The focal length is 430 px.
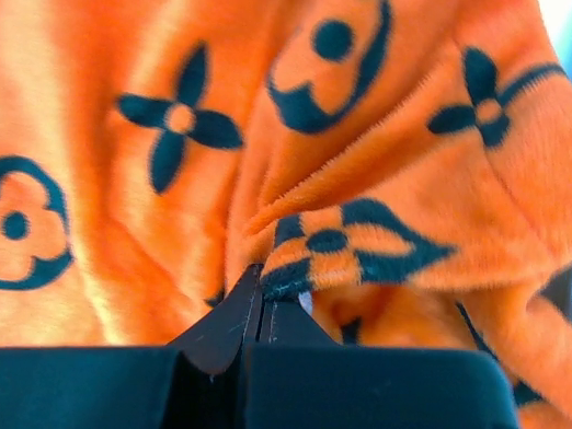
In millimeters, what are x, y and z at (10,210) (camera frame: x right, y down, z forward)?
(-108, -1, 168)

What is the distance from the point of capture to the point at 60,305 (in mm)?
186

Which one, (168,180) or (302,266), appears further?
(168,180)

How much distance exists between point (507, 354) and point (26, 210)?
0.19 m

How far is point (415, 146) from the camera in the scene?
0.505 ft

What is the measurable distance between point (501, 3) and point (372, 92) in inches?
2.10

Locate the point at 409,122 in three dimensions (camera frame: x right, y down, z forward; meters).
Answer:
(0.044, -0.033, 0.154)

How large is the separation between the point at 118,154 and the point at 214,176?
0.04 metres

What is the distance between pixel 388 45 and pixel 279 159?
0.06 m

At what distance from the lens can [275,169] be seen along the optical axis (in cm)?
15.9

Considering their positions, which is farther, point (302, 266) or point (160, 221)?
point (160, 221)

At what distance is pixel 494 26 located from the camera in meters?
0.15

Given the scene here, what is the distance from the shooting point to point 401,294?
16.3cm

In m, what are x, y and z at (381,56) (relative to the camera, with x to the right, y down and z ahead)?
(0.034, -0.055, 0.152)

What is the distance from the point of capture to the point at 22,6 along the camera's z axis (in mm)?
138

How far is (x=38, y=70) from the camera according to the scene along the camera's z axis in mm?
145

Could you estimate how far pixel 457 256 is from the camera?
0.13 metres

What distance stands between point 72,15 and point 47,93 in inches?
1.07

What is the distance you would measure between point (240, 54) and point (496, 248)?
109mm

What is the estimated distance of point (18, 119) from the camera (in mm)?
155
